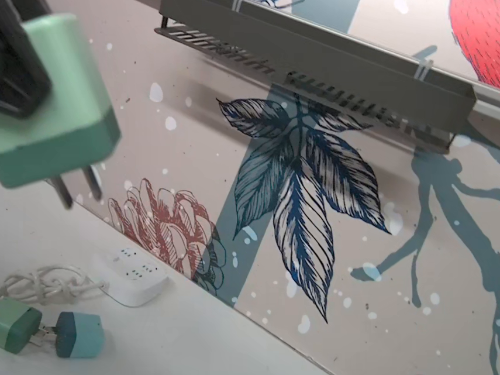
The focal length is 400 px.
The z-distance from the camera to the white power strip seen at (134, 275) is 54.8 cm.
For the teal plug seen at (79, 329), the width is 4.8 cm.
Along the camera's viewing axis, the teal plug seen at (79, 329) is 42.2 cm out.
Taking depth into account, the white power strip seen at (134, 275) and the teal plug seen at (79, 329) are 13.3 cm apart.
